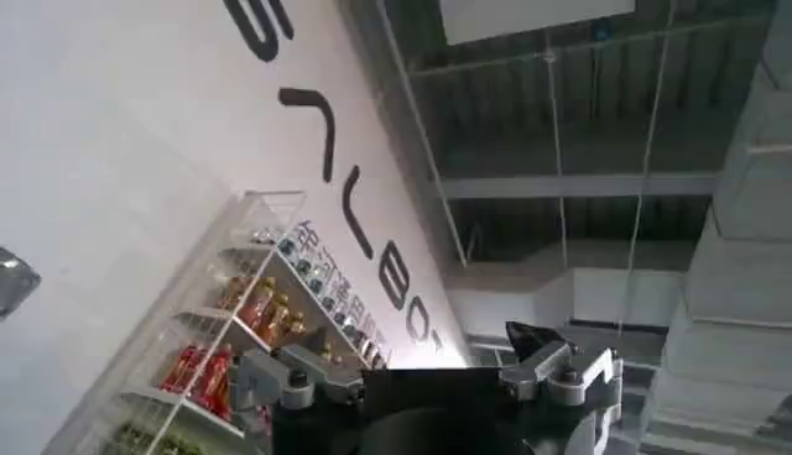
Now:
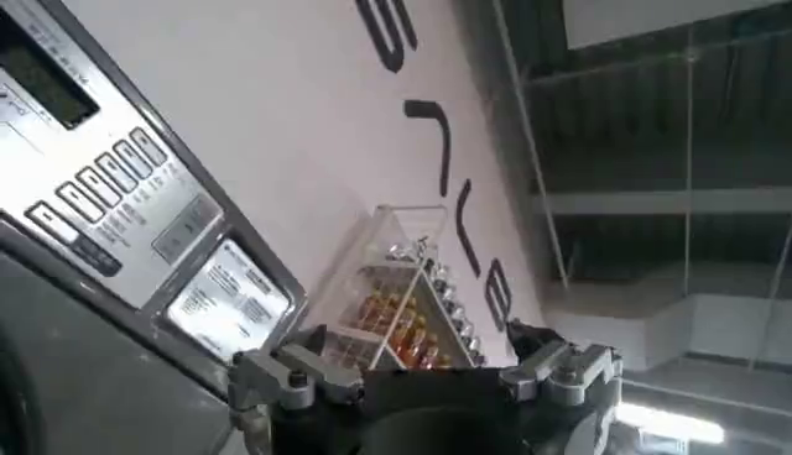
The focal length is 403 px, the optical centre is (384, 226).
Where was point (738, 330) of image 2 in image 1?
[608, 299]
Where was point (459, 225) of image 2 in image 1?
[347, 209]
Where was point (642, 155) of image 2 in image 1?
[527, 143]
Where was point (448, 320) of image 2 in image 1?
[315, 298]
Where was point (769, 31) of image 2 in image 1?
[617, 37]
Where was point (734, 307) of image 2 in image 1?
[604, 278]
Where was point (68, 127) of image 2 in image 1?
out of view
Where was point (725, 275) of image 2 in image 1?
[598, 250]
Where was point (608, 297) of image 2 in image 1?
[502, 274]
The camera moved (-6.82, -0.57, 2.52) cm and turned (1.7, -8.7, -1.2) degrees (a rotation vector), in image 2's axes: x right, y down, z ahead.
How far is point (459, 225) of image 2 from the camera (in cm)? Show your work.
Match in image 1: (347, 209)
Lens distortion: small
Corrected for the turn = (347, 209) rotated by (-1.7, 8.7, 1.2) degrees = (409, 221)
Disparity in x = 409 - 459 = -50 px
Pixels from centre = 409 - 384 = 25 px
Depth = (focal length * move right - pixels from centre * move ahead) / disparity = (403 * (-6.82) - 25 * 2.52) / (-50) = (-2748.46 - 63) / (-50) = -2811.46 / (-50) = 56.2 cm
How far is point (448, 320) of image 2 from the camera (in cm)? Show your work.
Match in image 1: (315, 298)
Lens distortion: small
Corrected for the turn = (315, 298) rotated by (-1.7, 8.7, 1.2) degrees = (375, 308)
Disparity in x = 375 - 448 = -73 px
Pixels from centre = 375 - 384 = -9 px
Depth = (focal length * move right - pixels from centre * move ahead) / disparity = (403 * (-6.82) - (-9) * 2.52) / (-73) = (-2748.46 - (-22.68)) / (-73) = -2725.78 / (-73) = 37.3 cm
